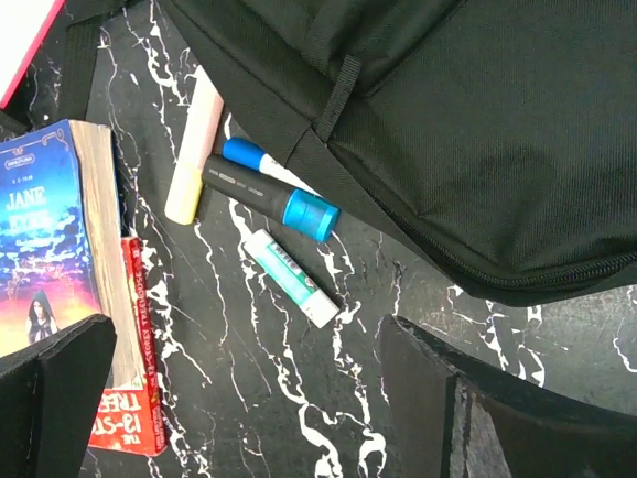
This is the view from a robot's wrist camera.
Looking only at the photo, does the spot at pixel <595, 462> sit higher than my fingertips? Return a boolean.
false
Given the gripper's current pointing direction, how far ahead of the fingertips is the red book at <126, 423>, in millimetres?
around 90 millimetres
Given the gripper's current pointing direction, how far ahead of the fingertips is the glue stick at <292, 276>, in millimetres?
around 129 millimetres
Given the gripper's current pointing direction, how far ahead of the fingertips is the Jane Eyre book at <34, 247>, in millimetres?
around 190 millimetres
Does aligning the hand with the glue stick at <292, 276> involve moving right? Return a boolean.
true
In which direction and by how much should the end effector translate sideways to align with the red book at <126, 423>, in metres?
left by 0.120 metres
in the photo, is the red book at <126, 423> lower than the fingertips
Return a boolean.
true
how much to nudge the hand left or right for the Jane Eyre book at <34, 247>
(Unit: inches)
left by 7.3 inches
